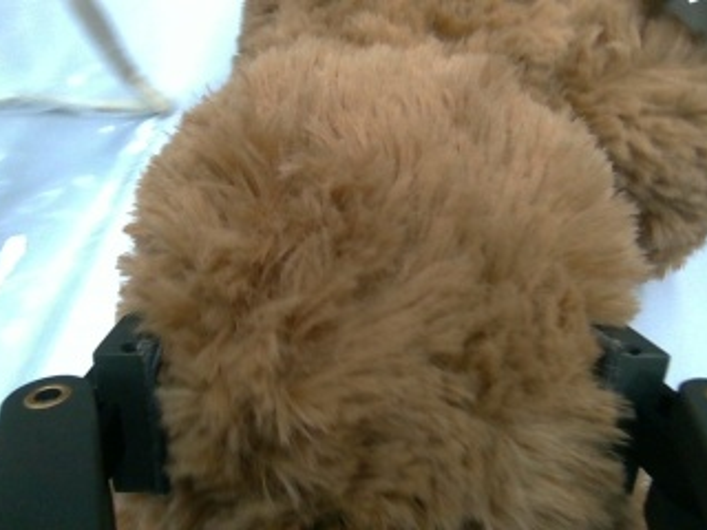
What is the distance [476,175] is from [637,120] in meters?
0.054

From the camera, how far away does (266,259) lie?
0.239ft

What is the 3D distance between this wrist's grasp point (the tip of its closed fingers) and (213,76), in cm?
21.7

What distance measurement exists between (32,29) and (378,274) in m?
0.369

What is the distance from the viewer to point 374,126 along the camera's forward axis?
0.256ft

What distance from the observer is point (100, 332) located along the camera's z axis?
0.204 meters

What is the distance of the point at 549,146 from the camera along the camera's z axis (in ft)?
0.281

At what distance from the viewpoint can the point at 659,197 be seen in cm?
11.8

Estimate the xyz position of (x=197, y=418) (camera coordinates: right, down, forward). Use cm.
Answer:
(-2.4, 2.3, 7.1)

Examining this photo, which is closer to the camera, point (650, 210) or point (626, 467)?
point (626, 467)

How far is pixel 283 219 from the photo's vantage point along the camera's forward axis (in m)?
0.074

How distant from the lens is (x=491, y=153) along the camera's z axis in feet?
0.266

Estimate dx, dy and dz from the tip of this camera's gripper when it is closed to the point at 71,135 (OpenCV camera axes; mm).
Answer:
(-162, -82, 148)

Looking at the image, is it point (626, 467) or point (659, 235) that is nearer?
point (626, 467)

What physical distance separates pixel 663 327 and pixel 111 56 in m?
0.265

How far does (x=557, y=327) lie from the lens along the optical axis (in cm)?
7.7

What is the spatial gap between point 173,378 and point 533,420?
55mm

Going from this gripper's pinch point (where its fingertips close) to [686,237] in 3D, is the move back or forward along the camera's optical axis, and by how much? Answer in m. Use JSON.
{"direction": "forward", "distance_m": 0.027}

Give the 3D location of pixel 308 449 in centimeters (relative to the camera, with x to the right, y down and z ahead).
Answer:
(-0.7, 2.7, 6.9)

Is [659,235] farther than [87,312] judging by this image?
No

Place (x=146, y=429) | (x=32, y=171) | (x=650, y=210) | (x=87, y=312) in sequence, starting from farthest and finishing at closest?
(x=32, y=171) > (x=87, y=312) > (x=650, y=210) > (x=146, y=429)

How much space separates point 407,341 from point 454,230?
18 millimetres

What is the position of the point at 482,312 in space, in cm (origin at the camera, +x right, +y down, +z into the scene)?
(1.9, 0.7, 7.4)

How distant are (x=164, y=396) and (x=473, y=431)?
0.154ft

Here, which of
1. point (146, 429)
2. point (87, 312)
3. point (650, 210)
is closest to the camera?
point (146, 429)

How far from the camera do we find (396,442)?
0.230ft

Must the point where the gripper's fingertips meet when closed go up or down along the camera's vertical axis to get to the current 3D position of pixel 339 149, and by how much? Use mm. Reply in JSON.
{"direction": "up", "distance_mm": 26}
